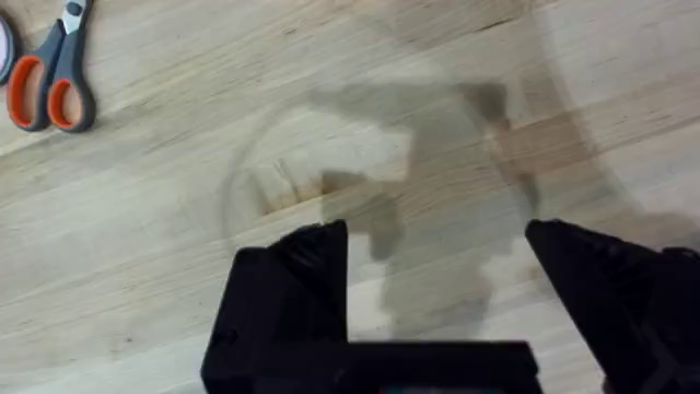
Input: What depth would a depth sensor at the camera report for the spot at (x=70, y=57)?
Output: 35.9 cm
Input: In three-dimensional space, how far apart are the spot at (x=70, y=57) and the spot at (x=167, y=183)?
Output: 13.9 cm
Input: Report the depth value at the spot at (x=651, y=79).
Output: 33.6 cm
Input: The spot at (x=102, y=81) is how far from the camera?
Output: 37.1 cm
